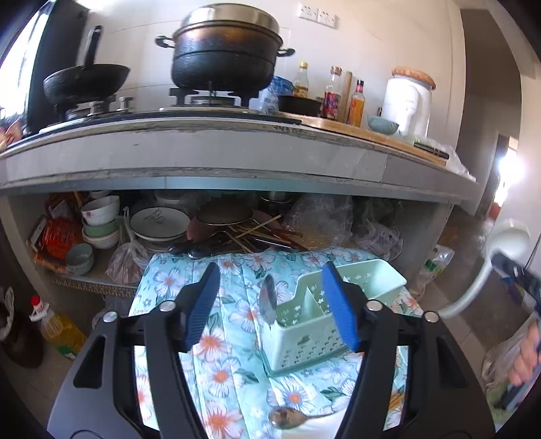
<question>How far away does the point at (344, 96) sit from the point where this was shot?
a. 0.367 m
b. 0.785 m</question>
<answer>b. 0.785 m</answer>
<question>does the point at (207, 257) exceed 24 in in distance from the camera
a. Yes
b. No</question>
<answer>b. No</answer>
